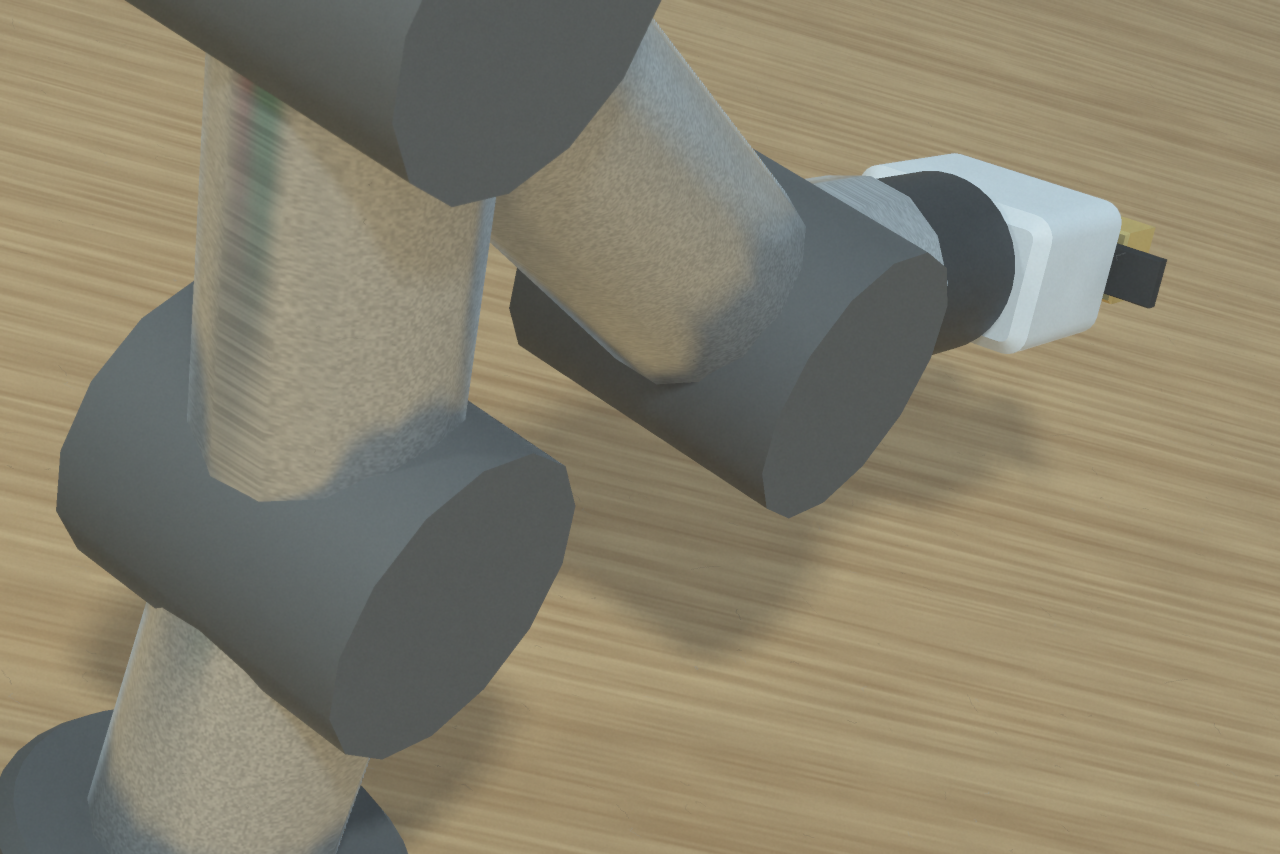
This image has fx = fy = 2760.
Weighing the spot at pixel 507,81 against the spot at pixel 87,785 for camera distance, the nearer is the spot at pixel 507,81.
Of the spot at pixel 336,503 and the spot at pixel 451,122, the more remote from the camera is the spot at pixel 336,503.
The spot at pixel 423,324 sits five hundred fifty-four millimetres from the camera.
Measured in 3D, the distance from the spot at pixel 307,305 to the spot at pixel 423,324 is twenty-five millimetres.
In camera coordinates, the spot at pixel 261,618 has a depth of five hundred eighty-two millimetres.
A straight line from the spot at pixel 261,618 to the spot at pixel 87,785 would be one hundred two millimetres long.
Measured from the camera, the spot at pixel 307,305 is five hundred forty-three millimetres away.
